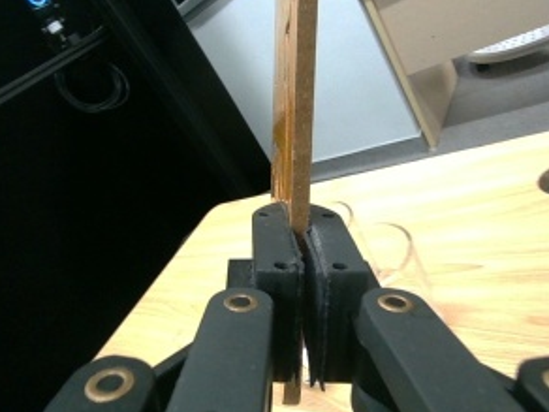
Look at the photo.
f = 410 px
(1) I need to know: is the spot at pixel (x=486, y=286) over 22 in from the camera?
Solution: No
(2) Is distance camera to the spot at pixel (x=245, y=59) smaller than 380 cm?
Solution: Yes
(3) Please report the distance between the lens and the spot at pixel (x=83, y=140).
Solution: 147.6 cm
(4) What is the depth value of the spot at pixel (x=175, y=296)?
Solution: 58.6 cm
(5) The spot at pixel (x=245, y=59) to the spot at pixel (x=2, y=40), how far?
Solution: 88.6 cm
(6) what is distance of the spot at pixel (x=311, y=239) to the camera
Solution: 9.4 cm
